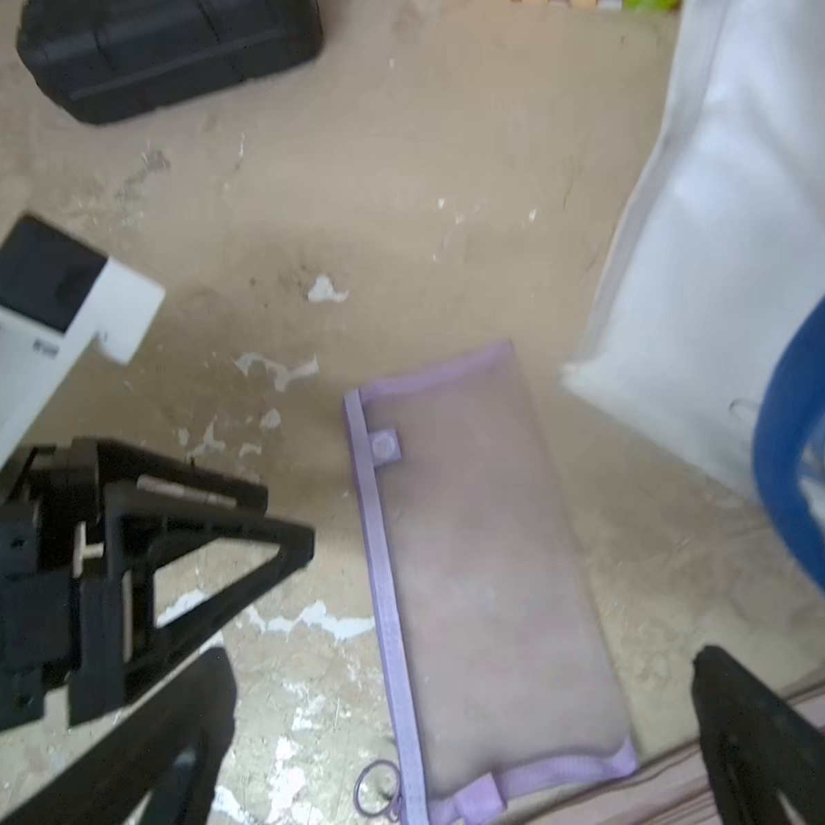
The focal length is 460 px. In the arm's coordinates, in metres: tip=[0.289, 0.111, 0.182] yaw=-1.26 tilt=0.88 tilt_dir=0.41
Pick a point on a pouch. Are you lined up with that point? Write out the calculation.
Pouch: pixel (489, 571)
Spot straight below the gripper: (502, 644)
Error right in the picture ≈ -0.006 m
Error up in the picture ≈ 0.036 m
Picture right, in the arm's axes = (cos(yaw), sin(yaw)) = (cos(-1.26), sin(-1.26)) = (0.306, -0.952)
Picture up, in the arm's axes = (-sin(yaw), cos(yaw)) = (0.952, 0.306)
Move = error right × picture right + error up × picture up = -0.006 × (0.306, -0.952) + 0.036 × (0.952, 0.306) = (0.032, 0.017) m
Target = tip + move = (0.289, 0.111) + (0.032, 0.017) = (0.321, 0.128) m
Length of the move = √(0.032² + 0.017²) = 0.036 m
Lined up (within 0.02 m)? 0.036 ≥ 0.02, so no
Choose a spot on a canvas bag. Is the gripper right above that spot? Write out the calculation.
Canvas bag: pixel (732, 249)
Spot straight below the gripper: (502, 644)
Error right in the picture ≈ 0.083 m
Error up in the picture ≈ 0.111 m
Picture right, in the arm's axes = (cos(yaw), sin(yaw)) = (cos(-1.26), sin(-1.26)) = (0.306, -0.952)
Picture up, in the arm's axes = (-sin(yaw), cos(yaw)) = (0.952, 0.306)
Move = error right × picture right + error up × picture up = 0.083 × (0.306, -0.952) + 0.111 × (0.952, 0.306) = (0.131, -0.045) m
Target = tip + move = (0.289, 0.111) + (0.131, -0.045) = (0.420, 0.066) m
Length of the move = √(0.131² + (-0.045)²) = 0.139 m
Lined up (within 0.02 m)? 0.139 ≥ 0.02, so no
